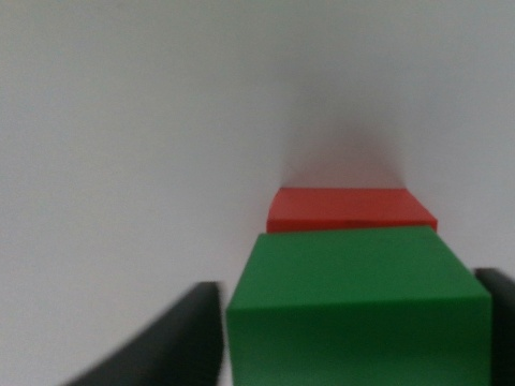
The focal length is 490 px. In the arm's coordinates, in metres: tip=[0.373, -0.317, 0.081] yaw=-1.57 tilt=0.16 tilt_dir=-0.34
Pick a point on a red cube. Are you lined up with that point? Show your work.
Red cube: pixel (351, 209)
Where the gripper would land: (342, 319)
Gap right in the image: about 0.007 m
Gap up in the image: about 0.017 m
Image right, in the arm's axes = (cos(yaw), sin(yaw)) = (cos(-1.57), sin(-1.57)) = (0.001, -1.000)
Image up, in the arm's axes = (-sin(yaw), cos(yaw)) = (1.000, 0.001)
Move = gap right * image right + gap up * image up = 0.007 * (0.001, -1.000) + 0.017 * (1.000, 0.001) = (0.017, -0.007) m
Goal = tip + move = (0.373, -0.317) + (0.017, -0.007) = (0.390, -0.324) m
Distance to move = sqrt(0.017^2 + (-0.007)^2) = 0.018 m
Lined up (within 0.02 m)? 0.018 < 0.02, so yes
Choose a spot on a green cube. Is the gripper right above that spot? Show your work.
Green cube: pixel (357, 306)
Where the gripper would land: (342, 319)
Gap right in the image: about 0.002 m
Gap up in the image: about 0.012 m
Image right, in the arm's axes = (cos(yaw), sin(yaw)) = (cos(-1.57), sin(-1.57)) = (0.001, -1.000)
Image up, in the arm's axes = (-sin(yaw), cos(yaw)) = (1.000, 0.001)
Move = gap right * image right + gap up * image up = 0.002 * (0.001, -1.000) + 0.012 * (1.000, 0.001) = (0.012, -0.002) m
Goal = tip + move = (0.373, -0.317) + (0.012, -0.002) = (0.385, -0.319) m
Distance to move = sqrt(0.012^2 + (-0.002)^2) = 0.012 m
Lined up (within 0.02 m)? 0.012 < 0.02, so yes
